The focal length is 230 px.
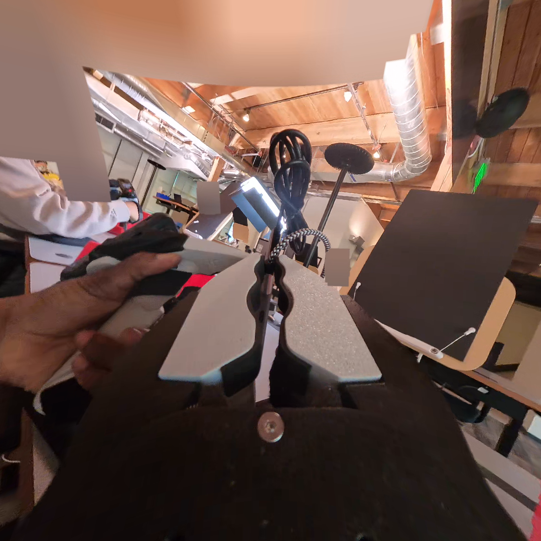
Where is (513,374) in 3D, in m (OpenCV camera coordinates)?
(4.706, 2.013, 4.400)

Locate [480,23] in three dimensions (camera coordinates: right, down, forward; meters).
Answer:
(1.345, -1.584, 1.456)

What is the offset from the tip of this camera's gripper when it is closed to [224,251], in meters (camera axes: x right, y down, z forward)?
(-0.029, -0.004, 0.003)

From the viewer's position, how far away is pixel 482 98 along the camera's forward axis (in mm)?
2142

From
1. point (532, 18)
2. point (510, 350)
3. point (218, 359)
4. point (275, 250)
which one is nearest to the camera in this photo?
point (218, 359)

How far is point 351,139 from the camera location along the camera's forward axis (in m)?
3.469

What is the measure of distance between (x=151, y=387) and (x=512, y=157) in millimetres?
4801

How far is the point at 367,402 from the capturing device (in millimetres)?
58

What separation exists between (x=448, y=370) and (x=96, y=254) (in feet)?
6.322

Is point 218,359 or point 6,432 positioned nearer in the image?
point 218,359

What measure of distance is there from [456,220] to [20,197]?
1149 mm

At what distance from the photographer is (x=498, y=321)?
0.469 metres

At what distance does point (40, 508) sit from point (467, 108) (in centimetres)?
284.7

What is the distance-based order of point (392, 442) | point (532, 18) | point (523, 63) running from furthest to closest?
point (523, 63), point (532, 18), point (392, 442)

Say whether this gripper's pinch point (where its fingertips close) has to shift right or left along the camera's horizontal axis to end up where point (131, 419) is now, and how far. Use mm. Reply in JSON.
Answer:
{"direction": "left", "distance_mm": 33}

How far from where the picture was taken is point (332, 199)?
1.852m

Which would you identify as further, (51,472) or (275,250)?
(51,472)

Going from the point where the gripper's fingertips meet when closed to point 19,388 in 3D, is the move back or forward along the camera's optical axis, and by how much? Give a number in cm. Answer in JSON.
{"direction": "forward", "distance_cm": 6.2}

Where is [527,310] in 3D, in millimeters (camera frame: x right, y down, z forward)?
(5416, 842, 4791)

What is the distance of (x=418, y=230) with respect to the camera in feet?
2.115

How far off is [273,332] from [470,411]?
1759 millimetres

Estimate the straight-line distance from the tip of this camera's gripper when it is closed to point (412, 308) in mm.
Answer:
549

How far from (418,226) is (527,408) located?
143.3 cm

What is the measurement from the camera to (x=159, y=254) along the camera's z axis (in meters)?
0.151

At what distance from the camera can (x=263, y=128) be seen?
4.880m

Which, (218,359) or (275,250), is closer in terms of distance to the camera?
(218,359)

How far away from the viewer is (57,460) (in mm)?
176
